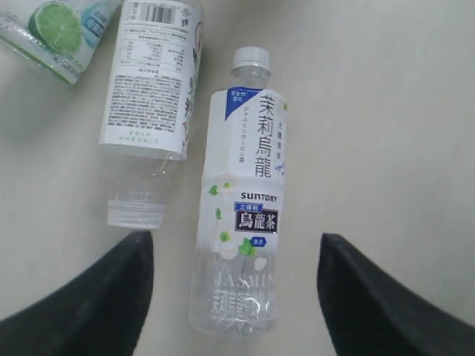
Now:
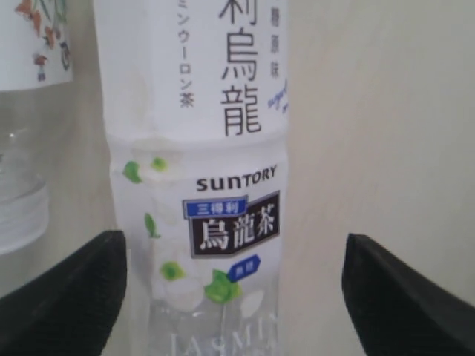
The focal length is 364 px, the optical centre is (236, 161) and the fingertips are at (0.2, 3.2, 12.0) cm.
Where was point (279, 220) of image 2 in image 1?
[277, 226]
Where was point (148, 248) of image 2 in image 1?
[215, 225]
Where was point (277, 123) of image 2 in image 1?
[278, 178]
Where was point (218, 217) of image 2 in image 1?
[248, 212]
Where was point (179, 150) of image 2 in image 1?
[236, 179]
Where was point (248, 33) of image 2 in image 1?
[268, 138]
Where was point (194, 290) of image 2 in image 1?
[234, 248]
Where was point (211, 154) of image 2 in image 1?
[249, 182]
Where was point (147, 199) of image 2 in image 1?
[219, 201]
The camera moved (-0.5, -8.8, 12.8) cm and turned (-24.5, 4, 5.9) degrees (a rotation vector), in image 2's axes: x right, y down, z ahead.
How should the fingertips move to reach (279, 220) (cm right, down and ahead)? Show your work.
In image 1: (277, 226)
Lens distortion: small
Corrected for the turn = (277, 226) rotated by (24.5, -4, -5.9) degrees = (250, 65)
Parallax in y = 65 − 220 = -155 px
Pixels from centre = 65 − 161 = -96 px
Depth = (focal length × move down − pixels from centre × move ahead) ÷ parallax = (364 × (-8.8) − (-96) × 12.8) ÷ (-155) = (-3203.2 − (-1228.8)) ÷ (-155) = -1974.4 ÷ (-155) = 12.7 cm
Right of the camera = (x − centre x) × depth ÷ focal length = (279 − 236) × 12.7 ÷ 364 = 1.5 cm
Down from the camera = (y − centre y) × depth ÷ focal length = (220 − 161) × 12.7 ÷ 364 = 2.1 cm
Offset = (right, down, depth) − fingertips = (1.5, 2.1, 12.7) − (0.2, 3.2, 12.0) = (1.3, -1.1, 0.7) cm
Would the fingertips close on that exact spot? maybe
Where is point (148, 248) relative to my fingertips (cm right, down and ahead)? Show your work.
In image 1: (215, 225)
Lens distortion: small
Corrected for the turn = (215, 225) rotated by (24.5, -4, -5.9) degrees = (187, 70)
Parallax in y = 70 − 248 = -178 px
Pixels from centre = 70 − 161 = -91 px
Depth = (focal length × move down − pixels from centre × move ahead) ÷ parallax = (364 × (-8.8) − (-91) × 12.8) ÷ (-178) = (-3203.2 − (-1164.8)) ÷ (-178) = -2038.4 ÷ (-178) = 11.5 cm
Right of the camera = (x − centre x) × depth ÷ focal length = (148 − 236) × 11.5 ÷ 364 = -2.8 cm
Down from the camera = (y − centre y) × depth ÷ focal length = (248 − 161) × 11.5 ÷ 364 = 2.7 cm
Offset = (right, down, depth) − fingertips = (-2.8, 2.7, 11.5) − (0.2, 3.2, 12.0) = (-3.0, -0.5, -0.5) cm
Would the fingertips close on that exact spot? maybe
